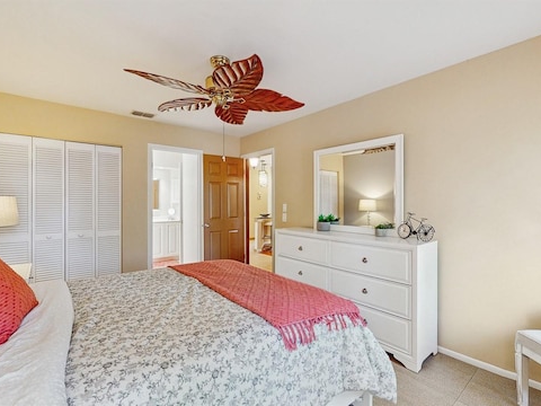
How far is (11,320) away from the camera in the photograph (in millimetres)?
1146

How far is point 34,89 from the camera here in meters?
2.88

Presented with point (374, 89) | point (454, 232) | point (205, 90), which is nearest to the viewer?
point (205, 90)

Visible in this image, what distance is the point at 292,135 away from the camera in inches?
157

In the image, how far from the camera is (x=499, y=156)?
2.21 m

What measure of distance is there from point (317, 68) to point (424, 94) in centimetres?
101

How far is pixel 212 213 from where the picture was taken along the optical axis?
453cm

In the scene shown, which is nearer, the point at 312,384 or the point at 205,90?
the point at 312,384

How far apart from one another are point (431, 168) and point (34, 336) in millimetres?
2906

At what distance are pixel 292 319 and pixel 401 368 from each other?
4.78 feet

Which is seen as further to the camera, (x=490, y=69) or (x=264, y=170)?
(x=264, y=170)

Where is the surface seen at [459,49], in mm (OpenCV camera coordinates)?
(1420, -1158, 2192)

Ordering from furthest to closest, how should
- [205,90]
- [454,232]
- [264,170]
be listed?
[264,170]
[454,232]
[205,90]

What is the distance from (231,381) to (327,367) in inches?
21.9

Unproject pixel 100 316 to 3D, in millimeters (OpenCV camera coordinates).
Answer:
(-872, 582, 1456)

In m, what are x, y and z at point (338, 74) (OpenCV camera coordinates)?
(0.61, -1.16, 2.61)

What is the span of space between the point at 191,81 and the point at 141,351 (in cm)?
233

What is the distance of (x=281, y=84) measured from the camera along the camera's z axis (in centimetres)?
278

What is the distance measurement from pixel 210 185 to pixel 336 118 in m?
2.18

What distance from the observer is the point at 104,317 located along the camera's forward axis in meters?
1.44

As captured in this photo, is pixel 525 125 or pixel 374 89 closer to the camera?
pixel 525 125

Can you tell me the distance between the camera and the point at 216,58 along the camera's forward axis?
86.0 inches

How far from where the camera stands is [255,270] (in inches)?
92.4
